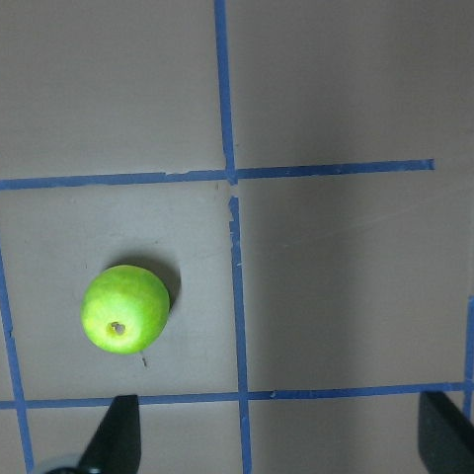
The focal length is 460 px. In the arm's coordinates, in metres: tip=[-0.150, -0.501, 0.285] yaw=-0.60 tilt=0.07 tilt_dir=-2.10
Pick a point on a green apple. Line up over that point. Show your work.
Green apple: at (124, 310)
Where the gripper would land: (253, 242)
Offset right in the picture ≈ -0.115 m
Offset up in the picture ≈ -0.045 m
Picture right, in the arm's axes = (cos(yaw), sin(yaw)) = (cos(-0.60), sin(-0.60)) = (0.825, -0.565)
Picture up, in the arm's axes = (-sin(yaw), cos(yaw)) = (0.565, 0.825)
Move = offset right · picture right + offset up · picture up = -0.115 · (0.825, -0.565) + (-0.045) · (0.565, 0.825) = (-0.120, 0.028) m
Goal = tip + move = (-0.150, -0.501) + (-0.120, 0.028) = (-0.270, -0.473) m
Distance to move = √((-0.120)² + 0.028²) = 0.123 m
Lined up before moving (within 0.02 m)? 0.123 ≥ 0.02, so no
